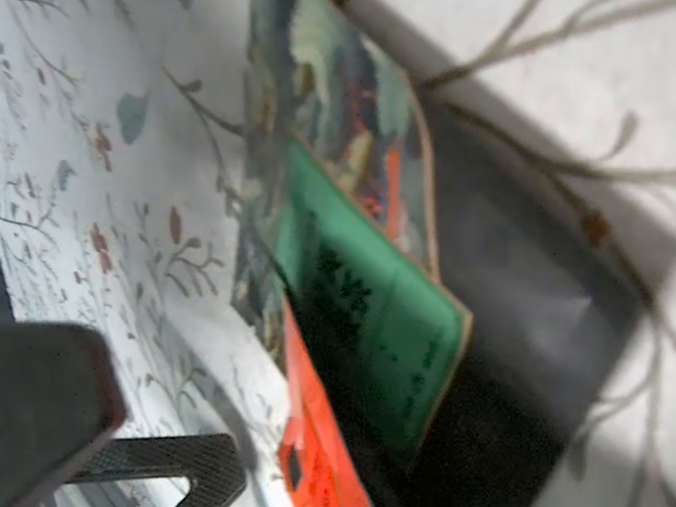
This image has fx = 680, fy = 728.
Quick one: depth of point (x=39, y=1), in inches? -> Around 10.2 inches.
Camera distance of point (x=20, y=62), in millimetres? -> The depth is 300 millimetres.
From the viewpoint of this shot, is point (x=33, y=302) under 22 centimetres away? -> nope
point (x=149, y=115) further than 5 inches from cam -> yep
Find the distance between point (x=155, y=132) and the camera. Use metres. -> It's about 0.194 metres away.
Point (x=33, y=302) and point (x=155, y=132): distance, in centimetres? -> approx 26.2 centimetres
